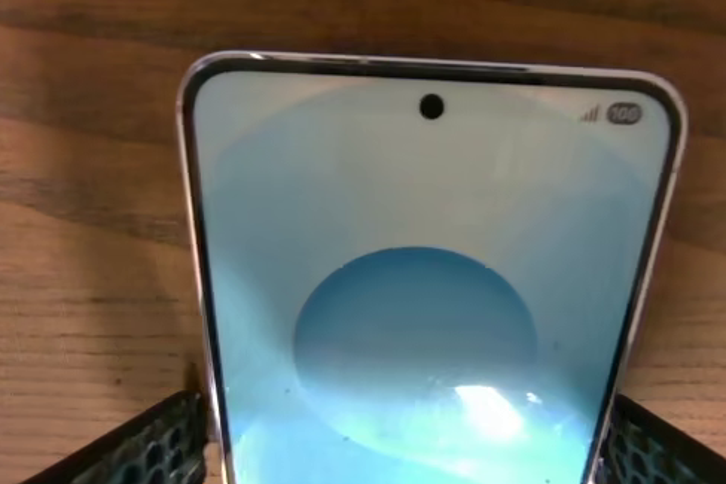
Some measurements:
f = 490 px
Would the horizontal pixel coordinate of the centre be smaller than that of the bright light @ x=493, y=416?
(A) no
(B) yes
(B) yes
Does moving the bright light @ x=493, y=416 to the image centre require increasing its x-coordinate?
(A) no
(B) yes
(A) no
